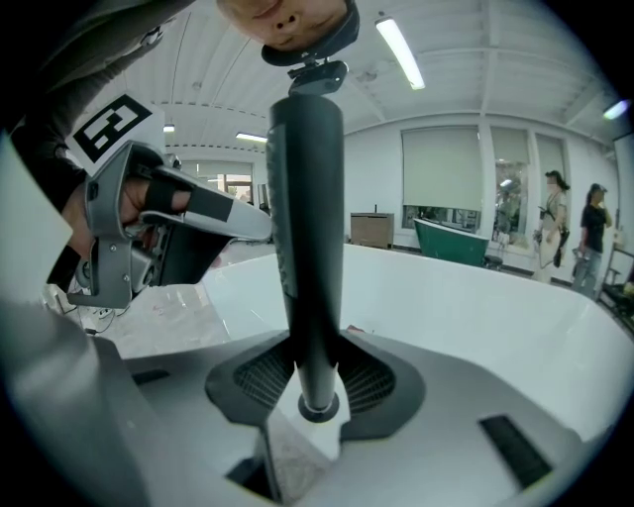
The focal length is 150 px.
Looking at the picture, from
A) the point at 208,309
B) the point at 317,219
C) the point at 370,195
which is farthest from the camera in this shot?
the point at 370,195

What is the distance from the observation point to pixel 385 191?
2855 millimetres

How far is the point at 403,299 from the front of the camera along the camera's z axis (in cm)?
55.4

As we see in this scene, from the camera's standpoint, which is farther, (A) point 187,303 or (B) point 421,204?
(B) point 421,204

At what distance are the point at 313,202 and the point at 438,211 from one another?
3314 millimetres

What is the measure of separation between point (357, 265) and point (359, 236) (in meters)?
2.330

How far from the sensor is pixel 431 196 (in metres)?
2.335

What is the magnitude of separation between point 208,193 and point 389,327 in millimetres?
759

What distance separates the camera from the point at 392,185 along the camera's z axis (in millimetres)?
2730

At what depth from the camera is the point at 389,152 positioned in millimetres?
2551

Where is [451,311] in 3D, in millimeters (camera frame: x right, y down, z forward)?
(493, 214, 428)

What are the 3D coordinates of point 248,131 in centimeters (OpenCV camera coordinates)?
(-169.7, -294.0, 274.3)

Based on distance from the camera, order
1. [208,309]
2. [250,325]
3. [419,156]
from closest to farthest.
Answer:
[250,325], [208,309], [419,156]

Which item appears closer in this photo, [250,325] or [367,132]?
[250,325]

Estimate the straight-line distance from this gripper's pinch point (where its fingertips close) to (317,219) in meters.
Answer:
0.081

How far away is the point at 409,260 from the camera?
0.567 meters

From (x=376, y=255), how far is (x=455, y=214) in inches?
110.23

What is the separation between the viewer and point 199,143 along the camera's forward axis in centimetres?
263.4

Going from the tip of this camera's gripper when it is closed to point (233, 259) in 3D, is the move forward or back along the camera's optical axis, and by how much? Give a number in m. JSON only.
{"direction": "forward", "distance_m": 2.521}

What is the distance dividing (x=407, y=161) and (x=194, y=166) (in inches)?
205.95

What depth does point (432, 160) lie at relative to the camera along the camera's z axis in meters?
2.115

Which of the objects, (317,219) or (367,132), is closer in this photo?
(317,219)

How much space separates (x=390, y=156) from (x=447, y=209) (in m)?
1.528

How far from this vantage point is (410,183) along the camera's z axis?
2517mm

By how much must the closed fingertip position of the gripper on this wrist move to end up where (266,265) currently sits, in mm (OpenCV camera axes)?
(-205, -6, 475)

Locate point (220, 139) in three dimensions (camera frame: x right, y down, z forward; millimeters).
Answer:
(-2494, -2911, 2777)

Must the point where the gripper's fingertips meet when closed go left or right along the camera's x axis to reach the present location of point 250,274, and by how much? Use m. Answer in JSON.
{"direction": "left", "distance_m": 0.255}
